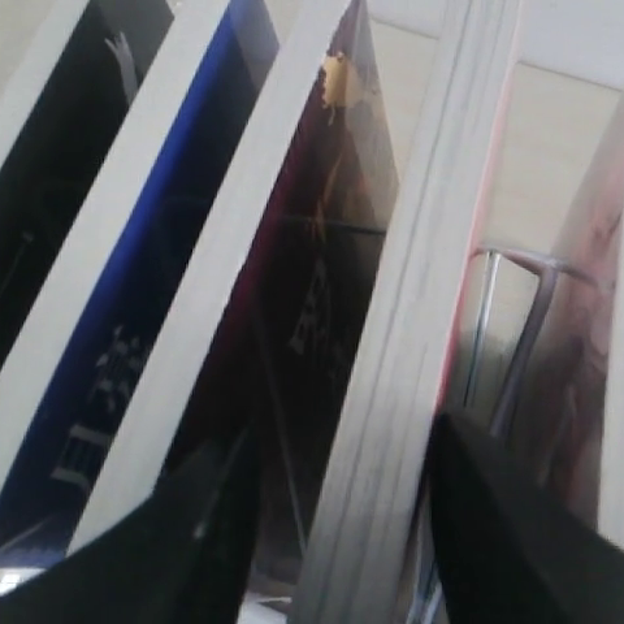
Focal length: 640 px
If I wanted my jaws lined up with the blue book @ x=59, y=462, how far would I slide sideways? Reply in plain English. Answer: Probably 5.5 cm to the left.
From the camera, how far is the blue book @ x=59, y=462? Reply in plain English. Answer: Roughly 12.3 cm.
